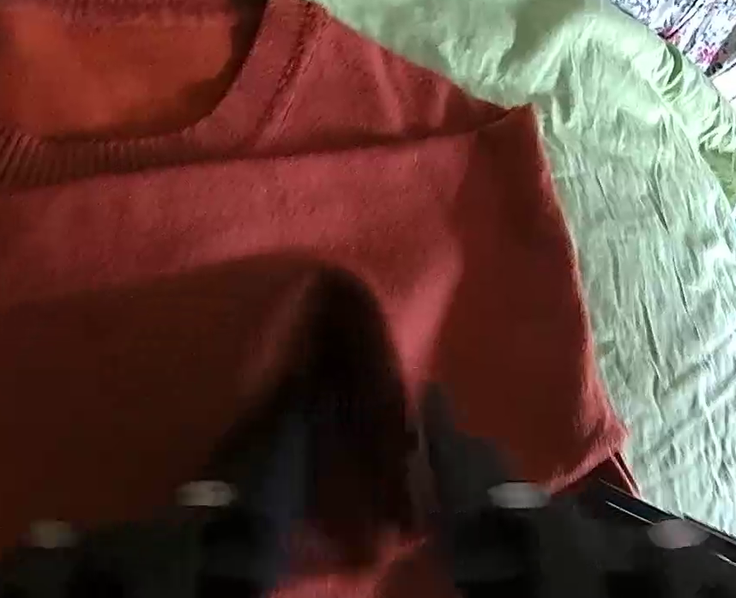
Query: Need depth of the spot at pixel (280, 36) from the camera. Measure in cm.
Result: 20.4cm.
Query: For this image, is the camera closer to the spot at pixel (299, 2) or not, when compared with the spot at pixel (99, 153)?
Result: No.
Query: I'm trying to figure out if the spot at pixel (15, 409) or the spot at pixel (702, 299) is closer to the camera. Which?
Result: The spot at pixel (15, 409).
